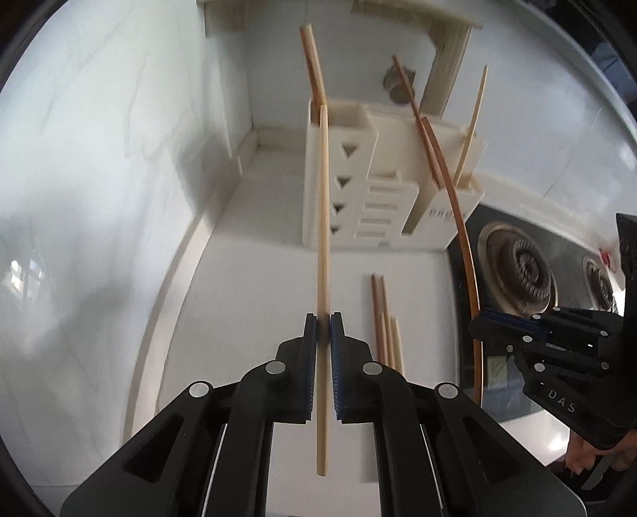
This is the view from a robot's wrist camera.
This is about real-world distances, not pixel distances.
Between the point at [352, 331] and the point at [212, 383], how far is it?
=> 6.4 in
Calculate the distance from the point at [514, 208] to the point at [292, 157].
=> 18.8 in
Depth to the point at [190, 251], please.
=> 10.2 in
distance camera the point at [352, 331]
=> 10.2 in
